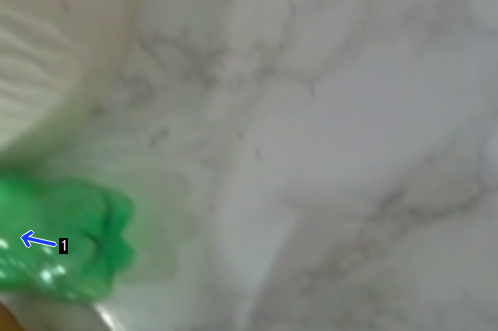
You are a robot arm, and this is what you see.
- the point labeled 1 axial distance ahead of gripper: 167 mm
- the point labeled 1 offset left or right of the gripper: 100 mm to the left
